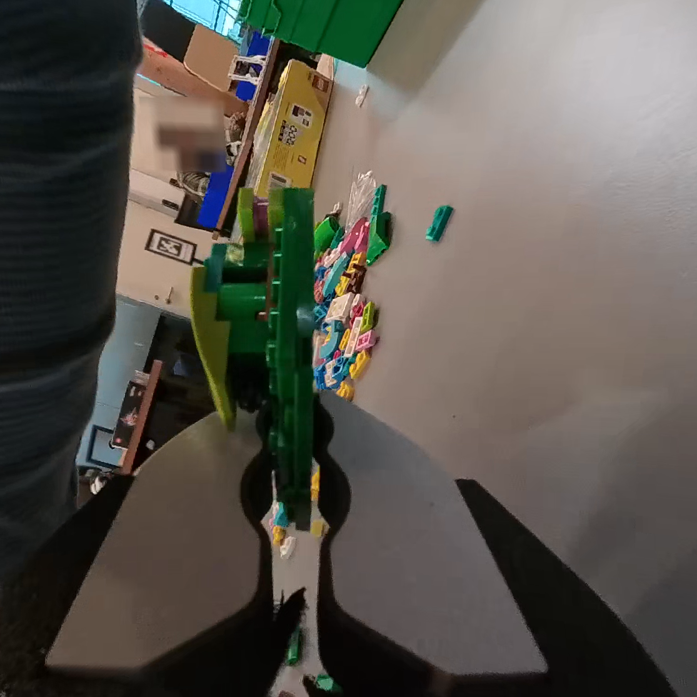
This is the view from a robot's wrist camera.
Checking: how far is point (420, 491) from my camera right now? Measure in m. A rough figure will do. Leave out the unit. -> 0.09
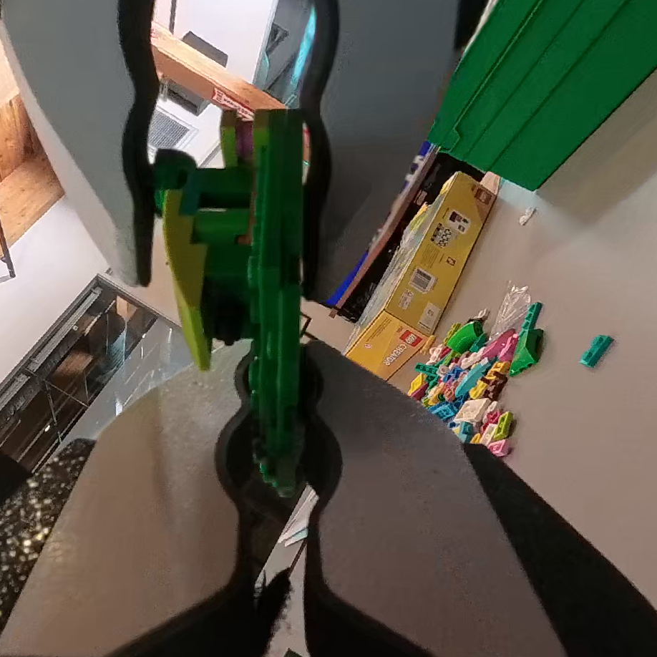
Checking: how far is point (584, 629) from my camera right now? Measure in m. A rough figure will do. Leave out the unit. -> 0.07
